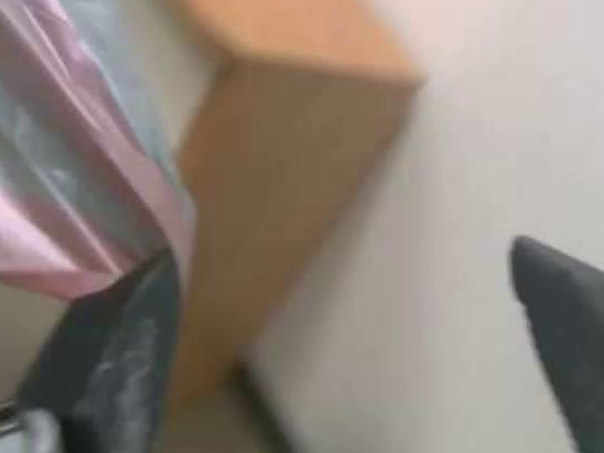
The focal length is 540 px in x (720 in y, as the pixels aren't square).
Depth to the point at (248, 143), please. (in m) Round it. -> 0.41 metres.
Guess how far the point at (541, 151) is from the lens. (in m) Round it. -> 0.54 metres.
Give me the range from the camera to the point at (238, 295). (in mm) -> 613 millimetres.
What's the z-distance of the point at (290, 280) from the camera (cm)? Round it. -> 71 centimetres.
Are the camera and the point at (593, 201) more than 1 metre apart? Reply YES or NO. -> NO.
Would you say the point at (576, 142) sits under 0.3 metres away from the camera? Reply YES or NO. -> NO.
